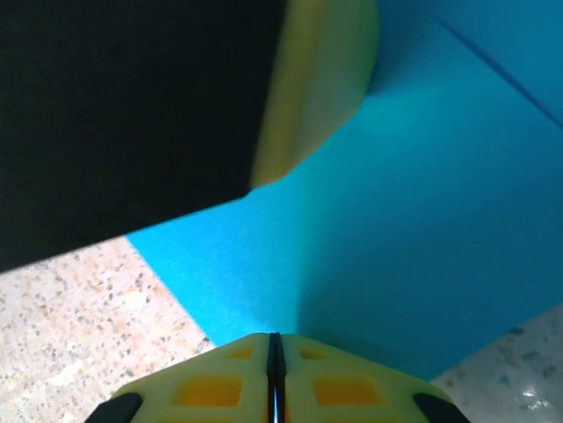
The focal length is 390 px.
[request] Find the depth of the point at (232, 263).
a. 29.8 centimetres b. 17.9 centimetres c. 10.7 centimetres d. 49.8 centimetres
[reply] c.
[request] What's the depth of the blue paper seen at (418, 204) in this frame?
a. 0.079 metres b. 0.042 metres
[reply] a.
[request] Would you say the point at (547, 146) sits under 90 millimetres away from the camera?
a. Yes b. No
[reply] a.
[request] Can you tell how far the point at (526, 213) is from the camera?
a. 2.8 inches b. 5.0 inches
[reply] a.
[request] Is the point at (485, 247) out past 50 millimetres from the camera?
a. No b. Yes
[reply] b.
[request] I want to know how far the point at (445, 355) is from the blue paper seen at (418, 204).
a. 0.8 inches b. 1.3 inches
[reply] b.
